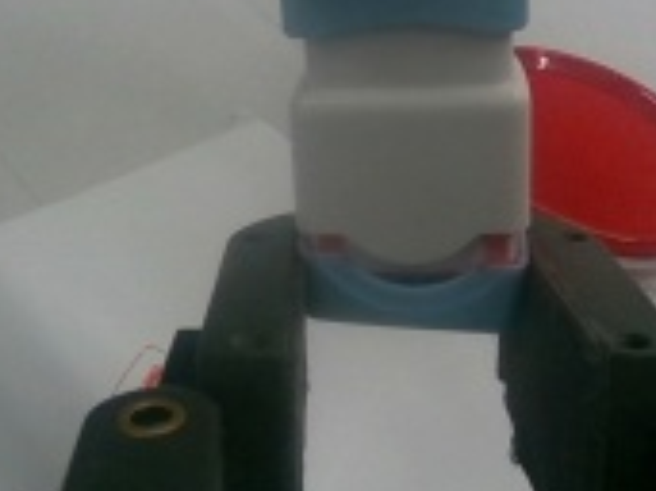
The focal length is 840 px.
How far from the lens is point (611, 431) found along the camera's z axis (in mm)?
73

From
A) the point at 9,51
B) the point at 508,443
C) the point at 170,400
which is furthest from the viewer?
the point at 9,51

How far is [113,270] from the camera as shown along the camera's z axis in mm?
164

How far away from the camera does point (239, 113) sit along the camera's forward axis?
0.679 ft

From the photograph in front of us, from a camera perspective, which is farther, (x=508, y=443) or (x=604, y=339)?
(x=508, y=443)

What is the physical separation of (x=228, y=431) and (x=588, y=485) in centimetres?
3.3

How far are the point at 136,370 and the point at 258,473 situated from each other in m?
0.082

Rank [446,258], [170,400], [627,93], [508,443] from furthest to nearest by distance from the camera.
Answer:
[627,93] > [508,443] > [446,258] > [170,400]

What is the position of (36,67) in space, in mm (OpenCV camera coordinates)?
(-71, -43, 202)

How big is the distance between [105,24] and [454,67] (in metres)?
0.159

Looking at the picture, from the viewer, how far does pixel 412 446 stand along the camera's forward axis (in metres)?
0.152

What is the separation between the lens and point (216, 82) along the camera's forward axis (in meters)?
0.213

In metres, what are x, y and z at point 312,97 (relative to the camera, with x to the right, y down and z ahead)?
(-0.002, -0.015, 0.087)

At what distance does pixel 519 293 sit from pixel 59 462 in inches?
3.28

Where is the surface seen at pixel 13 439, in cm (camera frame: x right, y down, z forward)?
(-5.1, 3.2, 13.6)

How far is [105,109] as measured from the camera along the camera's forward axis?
0.646 ft

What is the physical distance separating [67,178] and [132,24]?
2.47 inches

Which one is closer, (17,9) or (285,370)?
(285,370)

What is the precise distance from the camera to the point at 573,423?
0.077 m

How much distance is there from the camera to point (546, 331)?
0.279ft

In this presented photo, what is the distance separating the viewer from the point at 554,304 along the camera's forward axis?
0.271 ft

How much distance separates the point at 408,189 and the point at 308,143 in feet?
0.038

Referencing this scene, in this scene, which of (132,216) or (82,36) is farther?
(82,36)
